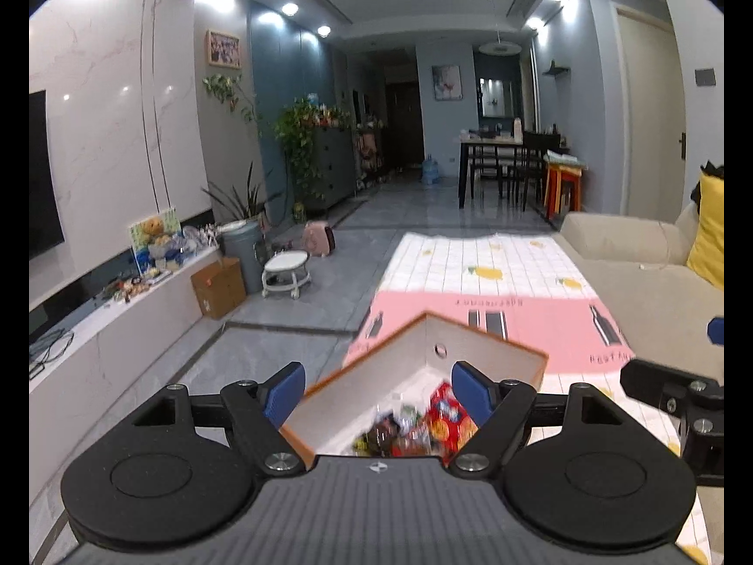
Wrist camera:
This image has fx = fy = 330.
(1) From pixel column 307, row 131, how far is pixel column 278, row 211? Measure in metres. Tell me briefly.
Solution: Estimated: 0.809 m.
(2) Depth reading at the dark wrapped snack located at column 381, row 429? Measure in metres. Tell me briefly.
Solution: Estimated at 0.382 m.
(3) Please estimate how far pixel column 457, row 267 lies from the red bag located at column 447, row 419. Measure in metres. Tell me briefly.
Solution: approx 0.615 m
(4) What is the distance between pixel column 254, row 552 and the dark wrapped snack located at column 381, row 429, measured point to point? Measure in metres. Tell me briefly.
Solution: Straight line: 0.371 m.
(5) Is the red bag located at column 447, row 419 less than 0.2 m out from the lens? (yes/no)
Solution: No.
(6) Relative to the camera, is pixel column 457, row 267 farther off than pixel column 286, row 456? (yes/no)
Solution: Yes.
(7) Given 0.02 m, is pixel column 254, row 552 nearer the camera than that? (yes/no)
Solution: No.
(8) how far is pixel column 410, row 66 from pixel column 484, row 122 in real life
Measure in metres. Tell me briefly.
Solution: Straight line: 1.815 m.
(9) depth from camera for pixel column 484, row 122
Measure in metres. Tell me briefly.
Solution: I'd estimate 4.511 m.
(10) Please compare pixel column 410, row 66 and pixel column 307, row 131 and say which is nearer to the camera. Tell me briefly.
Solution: Pixel column 307, row 131 is closest.
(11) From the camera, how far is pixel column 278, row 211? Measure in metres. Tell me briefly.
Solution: Pixel column 278, row 211 sits about 2.888 m away.
